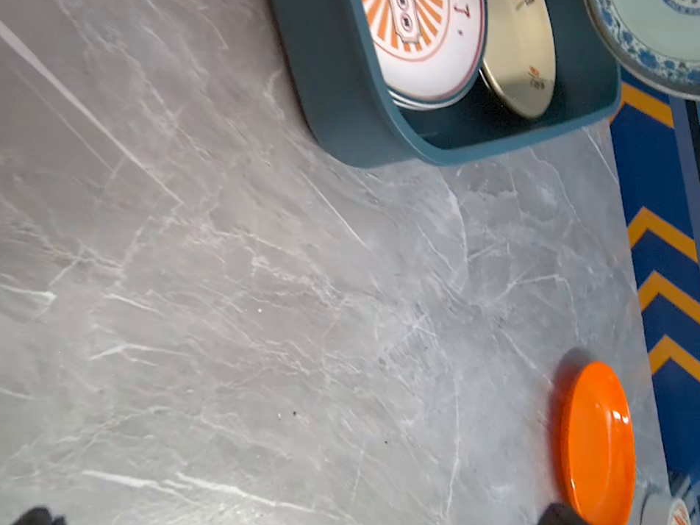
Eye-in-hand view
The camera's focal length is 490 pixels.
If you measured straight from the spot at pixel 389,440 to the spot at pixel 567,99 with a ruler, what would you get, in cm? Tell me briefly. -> roughly 34.6 cm
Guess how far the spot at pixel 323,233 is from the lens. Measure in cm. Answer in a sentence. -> That's 29.3 cm.
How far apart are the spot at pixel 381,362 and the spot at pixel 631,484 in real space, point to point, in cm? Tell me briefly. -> Best guess: 36.3 cm.
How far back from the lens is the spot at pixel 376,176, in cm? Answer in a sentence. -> I'd say 33.3 cm.
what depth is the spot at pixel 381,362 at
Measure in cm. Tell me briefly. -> Approximately 31.7 cm.
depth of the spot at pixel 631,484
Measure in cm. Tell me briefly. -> Roughly 52.6 cm from the viewpoint.
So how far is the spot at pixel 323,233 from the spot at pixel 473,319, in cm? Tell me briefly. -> approx 16.1 cm
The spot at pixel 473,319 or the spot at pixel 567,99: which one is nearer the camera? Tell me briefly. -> The spot at pixel 473,319, I think.
